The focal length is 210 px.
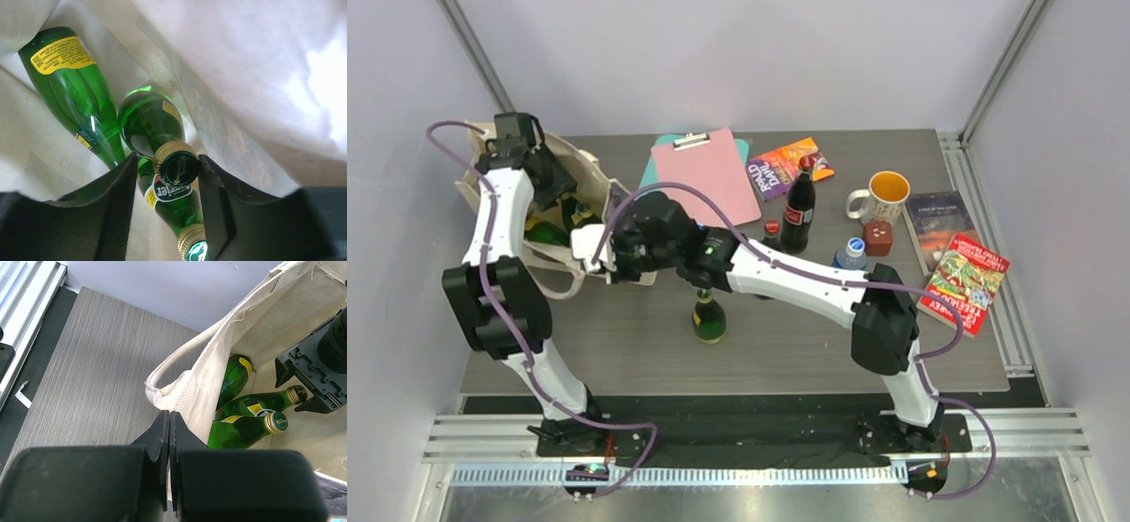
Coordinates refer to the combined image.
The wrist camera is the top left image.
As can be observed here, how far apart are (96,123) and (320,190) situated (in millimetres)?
211

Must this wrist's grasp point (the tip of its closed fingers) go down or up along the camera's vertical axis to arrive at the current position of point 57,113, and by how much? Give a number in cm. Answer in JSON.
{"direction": "up", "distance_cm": 3.7}

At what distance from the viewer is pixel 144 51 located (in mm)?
275

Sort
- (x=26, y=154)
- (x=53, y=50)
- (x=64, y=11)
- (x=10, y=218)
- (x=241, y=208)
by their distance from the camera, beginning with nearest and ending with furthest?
(x=10, y=218)
(x=241, y=208)
(x=53, y=50)
(x=64, y=11)
(x=26, y=154)

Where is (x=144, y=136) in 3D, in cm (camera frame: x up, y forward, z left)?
(-0.4, 18.0, 2.5)

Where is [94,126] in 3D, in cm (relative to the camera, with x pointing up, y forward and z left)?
(0.5, 21.8, 8.2)

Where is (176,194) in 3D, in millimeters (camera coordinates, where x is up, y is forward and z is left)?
(-53, 183, -2)

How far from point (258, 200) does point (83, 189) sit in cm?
6.6

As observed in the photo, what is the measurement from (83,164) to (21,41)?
0.546ft

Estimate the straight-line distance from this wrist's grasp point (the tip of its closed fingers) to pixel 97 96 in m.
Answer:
0.12

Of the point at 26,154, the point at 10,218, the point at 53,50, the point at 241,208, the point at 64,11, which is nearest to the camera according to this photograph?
the point at 10,218

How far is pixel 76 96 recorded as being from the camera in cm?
20.8

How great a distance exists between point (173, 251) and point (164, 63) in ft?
1.05

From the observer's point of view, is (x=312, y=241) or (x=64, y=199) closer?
(x=312, y=241)

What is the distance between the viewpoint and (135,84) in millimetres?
281

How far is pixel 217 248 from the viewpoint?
8.9cm

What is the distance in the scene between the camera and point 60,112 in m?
0.21

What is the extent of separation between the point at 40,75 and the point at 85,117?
0.06 meters

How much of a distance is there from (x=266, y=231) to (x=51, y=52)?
222mm

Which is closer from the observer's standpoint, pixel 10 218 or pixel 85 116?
pixel 10 218

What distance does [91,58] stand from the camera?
22.0cm

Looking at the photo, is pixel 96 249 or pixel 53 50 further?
pixel 53 50

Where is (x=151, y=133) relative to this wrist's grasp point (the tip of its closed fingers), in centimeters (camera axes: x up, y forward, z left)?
(1.7, 2.7, 1.5)

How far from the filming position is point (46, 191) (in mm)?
292

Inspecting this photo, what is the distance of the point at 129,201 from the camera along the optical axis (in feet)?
0.37

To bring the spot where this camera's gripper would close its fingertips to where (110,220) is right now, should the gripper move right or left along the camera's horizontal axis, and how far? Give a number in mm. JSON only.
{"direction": "left", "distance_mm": 19}

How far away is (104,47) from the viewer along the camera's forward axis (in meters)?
0.26
